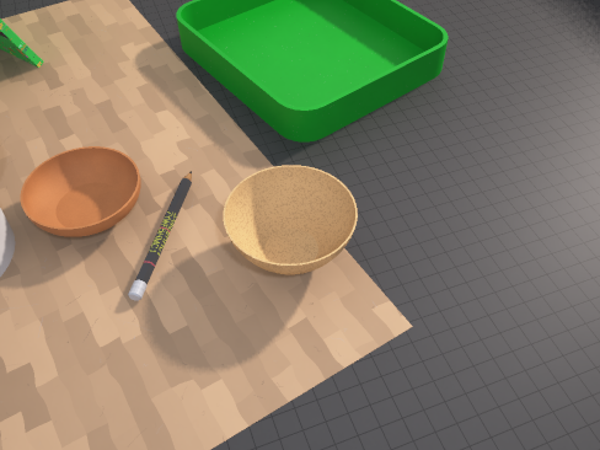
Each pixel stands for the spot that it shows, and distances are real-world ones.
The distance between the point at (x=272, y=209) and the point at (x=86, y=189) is 14.3 centimetres.
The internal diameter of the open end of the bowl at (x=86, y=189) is 7.8 centimetres.
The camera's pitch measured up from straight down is 40°.
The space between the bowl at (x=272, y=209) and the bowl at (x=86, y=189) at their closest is 7.1 centimetres.
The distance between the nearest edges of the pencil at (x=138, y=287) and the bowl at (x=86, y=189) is 2.2 centimetres.
